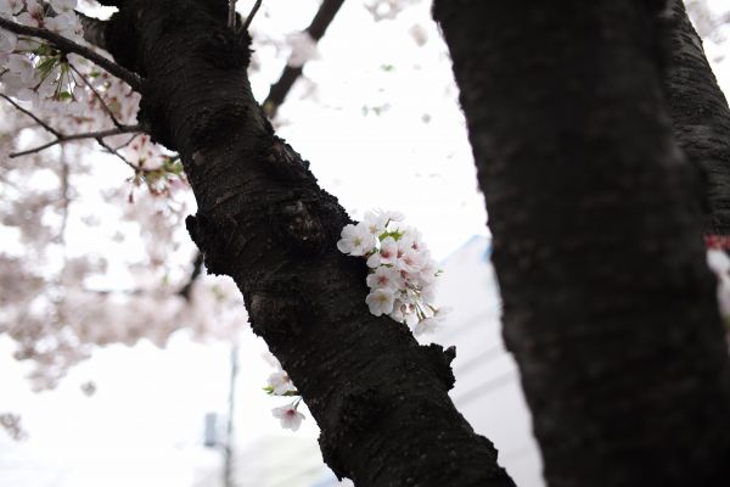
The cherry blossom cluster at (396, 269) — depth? 30.0 in
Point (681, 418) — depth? 18.5 in
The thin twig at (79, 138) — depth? 37.3 in
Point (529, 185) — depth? 19.5 in
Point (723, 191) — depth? 30.1 in
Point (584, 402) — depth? 18.9 in
